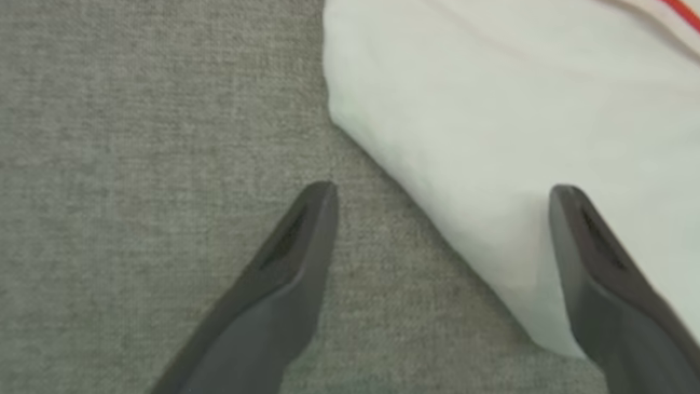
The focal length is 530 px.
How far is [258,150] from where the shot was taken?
0.115 m

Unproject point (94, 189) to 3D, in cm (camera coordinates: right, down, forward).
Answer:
(-4.9, -0.2, 11.1)

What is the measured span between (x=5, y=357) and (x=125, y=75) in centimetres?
5.8

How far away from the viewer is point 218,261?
11.1 cm

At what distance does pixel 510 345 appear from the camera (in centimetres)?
11.5

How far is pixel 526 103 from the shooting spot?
4.75 inches

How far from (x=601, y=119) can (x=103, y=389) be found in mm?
121

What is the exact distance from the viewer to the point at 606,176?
0.387 ft

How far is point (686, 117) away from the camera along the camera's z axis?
0.121m

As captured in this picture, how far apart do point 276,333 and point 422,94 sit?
0.064 meters

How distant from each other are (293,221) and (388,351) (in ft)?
0.126

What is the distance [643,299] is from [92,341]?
3.84 inches

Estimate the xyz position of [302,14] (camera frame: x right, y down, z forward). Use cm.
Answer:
(-1.0, -4.2, 12.2)

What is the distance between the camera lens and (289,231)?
0.093 metres

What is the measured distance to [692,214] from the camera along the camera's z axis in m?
0.118

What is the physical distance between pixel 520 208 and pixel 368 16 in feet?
0.183

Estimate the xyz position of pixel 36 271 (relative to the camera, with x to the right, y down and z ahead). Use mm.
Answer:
(-58, 14, 108)

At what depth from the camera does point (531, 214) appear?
11.5cm
